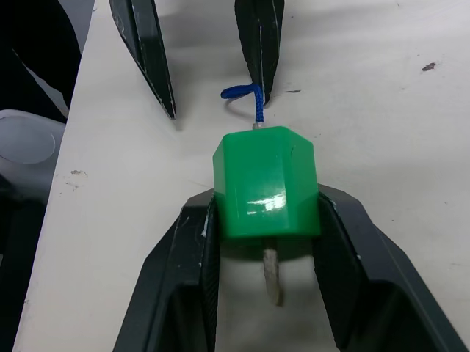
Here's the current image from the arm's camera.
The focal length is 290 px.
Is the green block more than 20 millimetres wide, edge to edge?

Yes.

